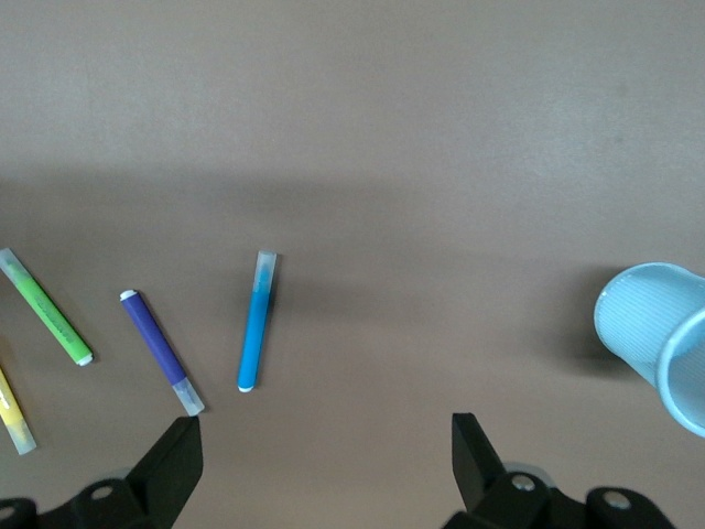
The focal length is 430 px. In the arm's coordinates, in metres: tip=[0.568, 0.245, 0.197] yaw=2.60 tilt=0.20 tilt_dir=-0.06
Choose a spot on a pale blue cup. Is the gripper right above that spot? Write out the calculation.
Pale blue cup: pixel (650, 311)
Going straight down, the gripper lands at: (382, 288)
Offset right in the picture ~ 0.175 m
Offset up in the picture ~ 0.007 m (measured in the arm's xy plane; from this camera angle, the point appears below the landing spot)
Picture right, in the arm's axes = (cos(yaw), sin(yaw)) = (cos(2.60), sin(2.60)) = (-0.857, 0.516)
Picture up, in the arm's axes = (-sin(yaw), cos(yaw)) = (-0.516, -0.857)
Move = offset right * picture right + offset up * picture up = 0.175 * (-0.857, 0.516) + 0.007 * (-0.516, -0.857) = (-0.154, 0.084) m
Goal = tip + move = (0.568, 0.245) + (-0.154, 0.084) = (0.414, 0.329) m
Length of the move = sqrt((-0.154)**2 + 0.084**2) = 0.175 m
Lined up (within 0.02 m)? 0.175 >= 0.02, so no
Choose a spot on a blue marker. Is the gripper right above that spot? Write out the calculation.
Blue marker: pixel (266, 258)
Going straight down, the gripper lands at: (382, 288)
Offset right in the picture ~ -0.099 m
Offset up in the picture ~ 0.025 m
Picture right, in the arm's axes = (cos(yaw), sin(yaw)) = (cos(2.60), sin(2.60)) = (-0.857, 0.516)
Picture up, in the arm's axes = (-sin(yaw), cos(yaw)) = (-0.516, -0.857)
Move = offset right * picture right + offset up * picture up = -0.099 * (-0.857, 0.516) + 0.025 * (-0.516, -0.857) = (0.072, -0.073) m
Goal = tip + move = (0.568, 0.245) + (0.072, -0.073) = (0.640, 0.172) m
Length of the move = sqrt(0.072**2 + (-0.073)**2) = 0.103 m
Lined up (within 0.02 m)? 0.103 >= 0.02, so no
